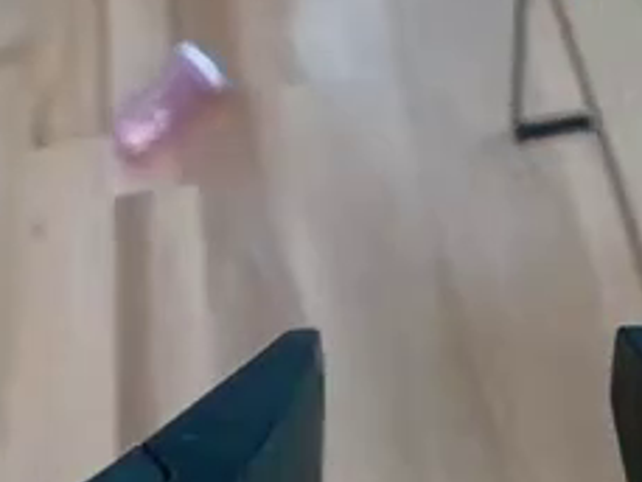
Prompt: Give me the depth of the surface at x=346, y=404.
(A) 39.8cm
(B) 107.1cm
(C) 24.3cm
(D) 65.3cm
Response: A

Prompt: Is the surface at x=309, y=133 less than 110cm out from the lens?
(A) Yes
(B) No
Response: A

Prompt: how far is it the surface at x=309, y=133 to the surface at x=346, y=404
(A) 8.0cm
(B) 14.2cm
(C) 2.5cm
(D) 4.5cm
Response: B

